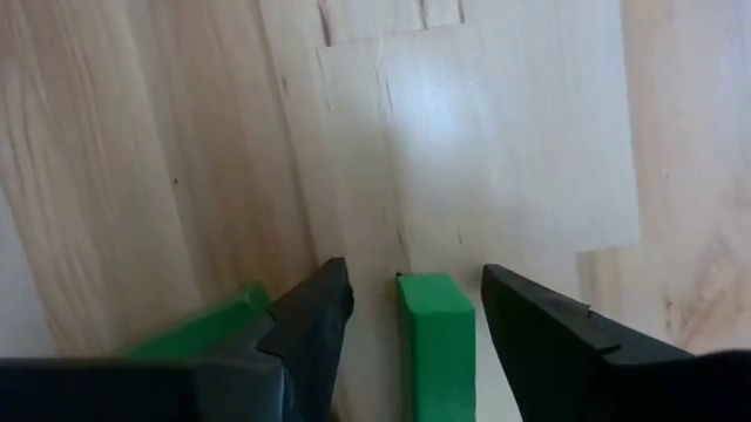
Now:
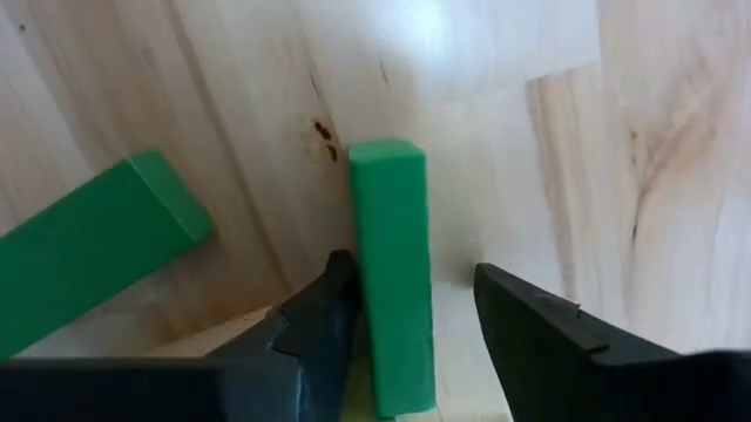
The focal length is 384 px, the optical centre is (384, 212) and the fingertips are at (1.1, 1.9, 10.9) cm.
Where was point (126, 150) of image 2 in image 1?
[235, 284]
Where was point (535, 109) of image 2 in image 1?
[584, 275]
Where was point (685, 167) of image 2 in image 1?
[714, 334]
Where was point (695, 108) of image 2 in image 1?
[722, 285]
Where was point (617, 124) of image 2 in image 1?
[655, 292]
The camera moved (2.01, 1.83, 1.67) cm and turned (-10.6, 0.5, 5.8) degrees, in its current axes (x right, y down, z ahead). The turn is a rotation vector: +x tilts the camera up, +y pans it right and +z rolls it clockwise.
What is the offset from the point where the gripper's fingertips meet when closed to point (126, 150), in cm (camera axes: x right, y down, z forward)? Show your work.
Match in image 1: (235, 284)
Lens distortion: small
Corrected for the turn = (235, 284) rotated by (10.6, -0.5, -5.8) degrees = (239, 227)
Disparity in x = 239 - 126 = 113 px
Pixels from centre = 239 - 384 = -145 px
Depth = (focal length · move right - pixels from centre · move ahead) / disparity = (384 · 2.01 - (-145) · 1.67) / 113 = (771.84 - (-242.15)) / 113 = 1013.99 / 113 = 9.0 cm
Right of the camera = (x - centre x) · depth / focal length = (126 - 384) · 9.0 / 384 = -6.0 cm
Down from the camera = (y - centre y) · depth / focal length = (150 - 212) · 9.0 / 384 = -1.5 cm
From the fingertips = (right, down, depth) - fingertips = (-6.0, -1.5, 9.0) - (1.1, 1.9, 10.9) = (-7.1, -3.4, -1.9) cm
Between the fingers? no
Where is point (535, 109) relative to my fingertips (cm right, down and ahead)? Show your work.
Match in image 1: (584, 275)
Lens distortion: small
Corrected for the turn = (584, 275) rotated by (10.6, -0.5, -5.8) degrees = (580, 183)
Disparity in y = 183 - 109 = 74 px
Pixels from centre = 183 - 212 = -29 px
Depth = (focal length · move down - pixels from centre · move ahead) / disparity = (384 · 1.83 - (-29) · 1.67) / 74 = (702.72 - (-48.43)) / 74 = 751.15 / 74 = 10.2 cm
Right of the camera = (x - centre x) · depth / focal length = (535 - 384) · 10.2 / 384 = 4.0 cm
Down from the camera = (y - centre y) · depth / focal length = (109 - 212) · 10.2 / 384 = -2.7 cm
From the fingertips = (right, down, depth) - fingertips = (4.0, -2.7, 10.2) - (1.1, 1.9, 10.9) = (2.9, -4.6, -0.7) cm
Between the fingers? no
